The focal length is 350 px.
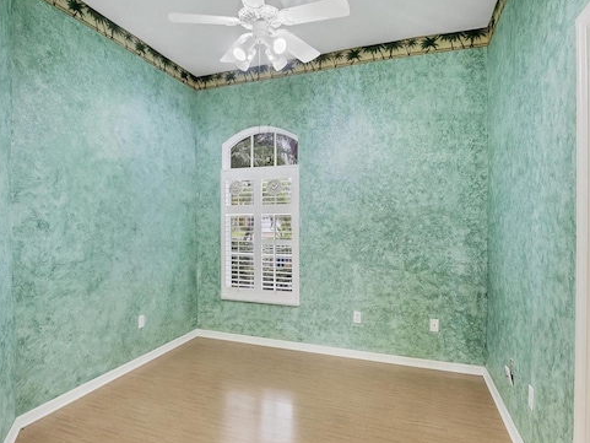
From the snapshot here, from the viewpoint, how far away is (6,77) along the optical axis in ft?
6.74

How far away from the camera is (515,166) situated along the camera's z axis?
7.82 feet

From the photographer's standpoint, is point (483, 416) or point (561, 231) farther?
point (483, 416)

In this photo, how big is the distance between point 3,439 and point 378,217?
10.6 feet

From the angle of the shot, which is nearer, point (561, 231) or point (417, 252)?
point (561, 231)

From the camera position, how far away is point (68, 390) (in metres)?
2.55

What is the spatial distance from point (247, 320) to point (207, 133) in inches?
87.3

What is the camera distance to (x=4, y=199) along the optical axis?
204 centimetres

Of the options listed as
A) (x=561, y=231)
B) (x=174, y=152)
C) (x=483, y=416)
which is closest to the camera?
(x=561, y=231)

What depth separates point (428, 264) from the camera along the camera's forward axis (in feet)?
11.1

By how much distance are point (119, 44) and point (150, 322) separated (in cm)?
259

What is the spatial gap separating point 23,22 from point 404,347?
157 inches

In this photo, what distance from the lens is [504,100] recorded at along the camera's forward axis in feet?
8.64

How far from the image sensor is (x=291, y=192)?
3798mm

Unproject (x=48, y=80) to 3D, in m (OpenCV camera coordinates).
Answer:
(-1.75, -1.00, 2.38)

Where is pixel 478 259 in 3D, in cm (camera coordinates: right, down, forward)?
(164, 34, 330)

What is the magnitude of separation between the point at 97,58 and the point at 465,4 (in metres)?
2.96

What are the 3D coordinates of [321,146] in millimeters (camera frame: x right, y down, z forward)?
(268, -773, 3672)

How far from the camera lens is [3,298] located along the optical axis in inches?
78.6

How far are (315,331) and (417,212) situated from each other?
1573mm

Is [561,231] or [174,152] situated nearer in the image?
[561,231]

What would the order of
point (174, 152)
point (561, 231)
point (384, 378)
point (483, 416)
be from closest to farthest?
point (561, 231)
point (483, 416)
point (384, 378)
point (174, 152)

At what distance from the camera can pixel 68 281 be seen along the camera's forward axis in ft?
8.34
